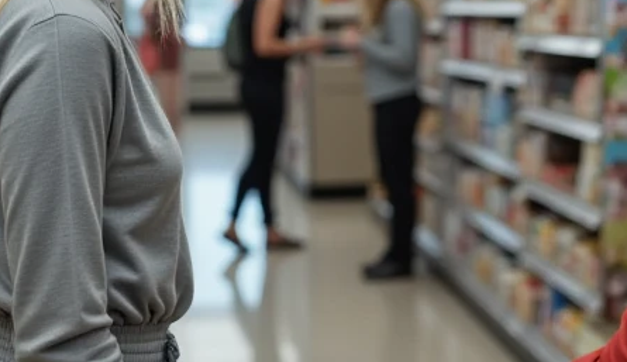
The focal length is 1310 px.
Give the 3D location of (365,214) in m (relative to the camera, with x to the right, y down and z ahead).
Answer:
(0.40, 0.26, 10.06)

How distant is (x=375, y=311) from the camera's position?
269 inches

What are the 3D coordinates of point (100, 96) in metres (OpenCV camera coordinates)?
(-0.22, -0.09, 1.39)

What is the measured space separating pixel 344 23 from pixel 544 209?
18.4 feet

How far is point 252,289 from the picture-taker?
24.2ft

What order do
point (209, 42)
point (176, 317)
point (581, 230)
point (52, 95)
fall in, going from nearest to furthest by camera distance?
point (52, 95) → point (176, 317) → point (581, 230) → point (209, 42)

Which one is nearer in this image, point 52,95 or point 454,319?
point 52,95

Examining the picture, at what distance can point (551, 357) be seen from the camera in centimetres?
530

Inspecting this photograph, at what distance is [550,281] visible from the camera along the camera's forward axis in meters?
5.47

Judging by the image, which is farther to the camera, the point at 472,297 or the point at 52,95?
the point at 472,297

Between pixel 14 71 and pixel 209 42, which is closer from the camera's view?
pixel 14 71

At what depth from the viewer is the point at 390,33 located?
7.37 metres

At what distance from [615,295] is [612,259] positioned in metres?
0.14

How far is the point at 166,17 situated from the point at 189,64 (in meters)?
18.8

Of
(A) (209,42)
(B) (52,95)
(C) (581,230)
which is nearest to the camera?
(B) (52,95)

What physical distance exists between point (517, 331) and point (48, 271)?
15.3 ft

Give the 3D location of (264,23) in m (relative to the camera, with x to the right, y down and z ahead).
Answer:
(-0.30, -0.98, 8.14)

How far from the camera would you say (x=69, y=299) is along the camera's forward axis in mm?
1378

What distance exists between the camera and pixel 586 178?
5.02 meters

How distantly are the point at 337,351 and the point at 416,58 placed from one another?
202cm

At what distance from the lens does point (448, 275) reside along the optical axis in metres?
7.53

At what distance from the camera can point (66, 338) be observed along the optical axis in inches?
54.5

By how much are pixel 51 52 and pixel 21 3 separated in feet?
0.28
